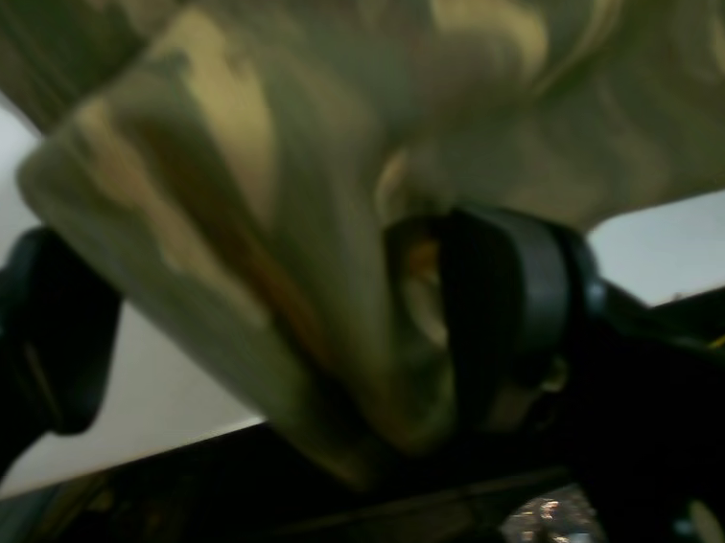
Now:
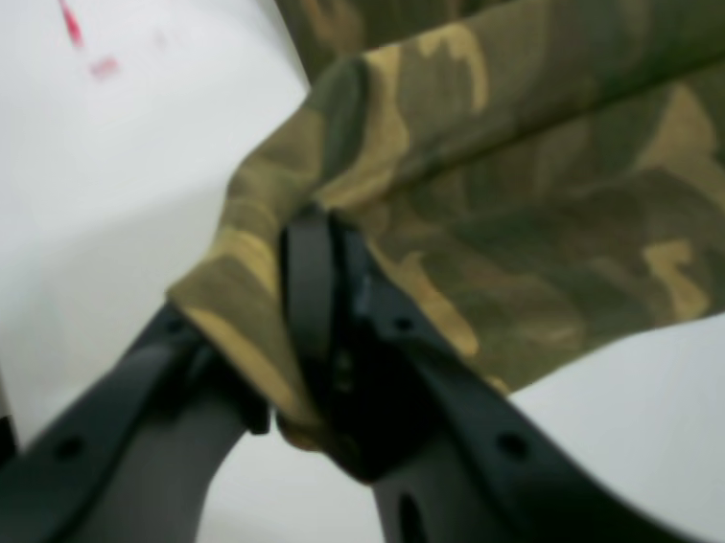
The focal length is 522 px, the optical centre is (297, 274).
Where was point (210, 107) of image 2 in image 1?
out of view
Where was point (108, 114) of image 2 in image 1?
out of view
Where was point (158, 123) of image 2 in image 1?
out of view
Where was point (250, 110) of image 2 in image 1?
out of view
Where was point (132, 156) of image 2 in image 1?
out of view
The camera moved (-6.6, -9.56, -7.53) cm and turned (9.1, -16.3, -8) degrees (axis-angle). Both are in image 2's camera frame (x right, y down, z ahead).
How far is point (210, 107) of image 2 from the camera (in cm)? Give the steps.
In image 1: out of view, so can't triangulate
Depth ≈ 30.0 cm
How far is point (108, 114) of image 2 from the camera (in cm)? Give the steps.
In image 1: out of view, so can't triangulate
Depth ≈ 33.1 cm
